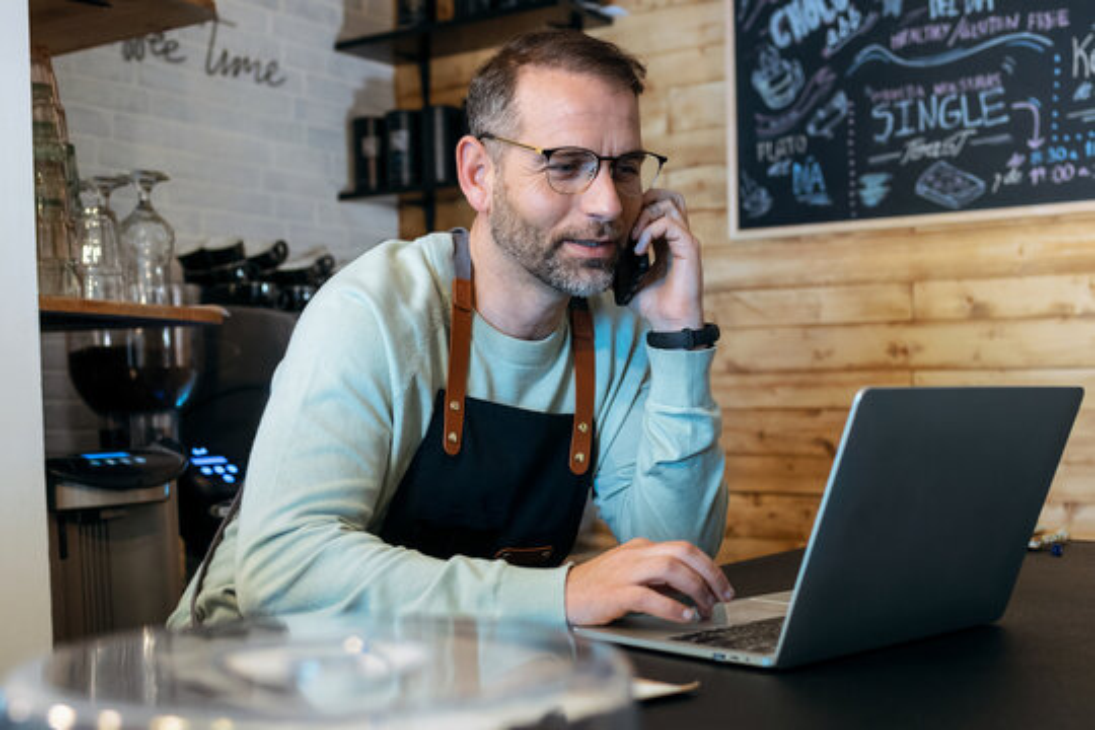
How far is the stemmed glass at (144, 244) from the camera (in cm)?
258.6
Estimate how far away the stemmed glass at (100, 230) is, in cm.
234.6
